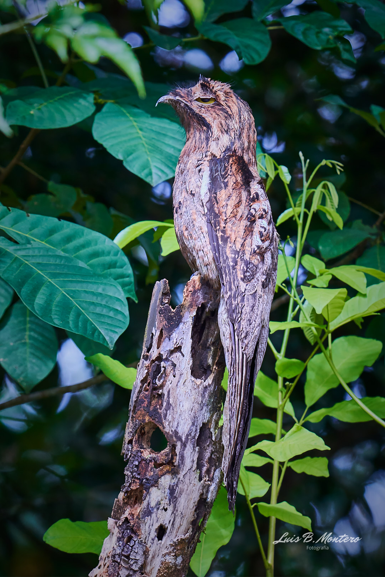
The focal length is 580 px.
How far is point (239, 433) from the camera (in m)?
0.45
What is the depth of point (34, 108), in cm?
64.8
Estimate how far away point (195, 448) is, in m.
0.48
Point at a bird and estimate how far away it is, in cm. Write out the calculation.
Position in the image: (225, 241)
Edge pixels: (208, 78), (232, 511)
Size in the image = √((232 − 208)² + (511 − 78)²) = 434 px
True size ≈ 37.0 cm
Depth = focal length × true size / size in the image = 580 × 37.0 / 434 = 49.4 cm
